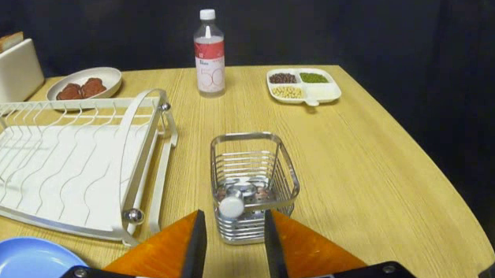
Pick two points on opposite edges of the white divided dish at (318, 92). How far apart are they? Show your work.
Physical size ≈ 15.6 cm
Opposite edges: (267, 84), (339, 88)
Size in the image = √((339 - 267)² + (88 - 84)²) = 72 px
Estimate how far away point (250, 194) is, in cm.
29.0
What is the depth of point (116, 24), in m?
0.658
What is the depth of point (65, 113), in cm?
44.8
